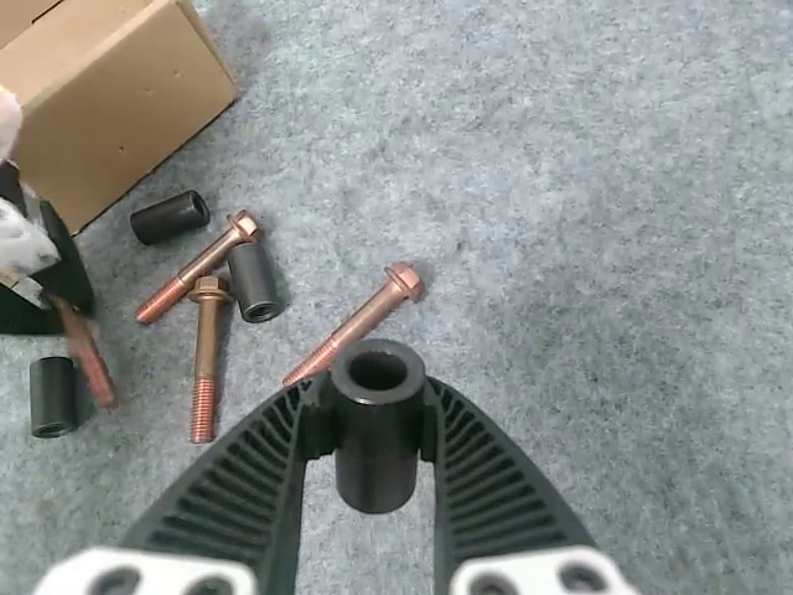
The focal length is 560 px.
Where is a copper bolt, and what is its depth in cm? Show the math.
Position in the image: (243, 229)
Opposite edges: (135, 312), (253, 219)
Apparent size = sqrt((253 - 135)**2 + (312 - 219)**2) = 150 px
True size ~ 7.2 cm
Distance = focal length * true size / apparent size = 560 * 7.2 / 150 = 26.9 cm
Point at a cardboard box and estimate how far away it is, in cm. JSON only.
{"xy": [117, 79], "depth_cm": 26.4}
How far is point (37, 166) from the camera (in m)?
0.267
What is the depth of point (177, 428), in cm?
25.2
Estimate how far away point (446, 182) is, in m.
0.270
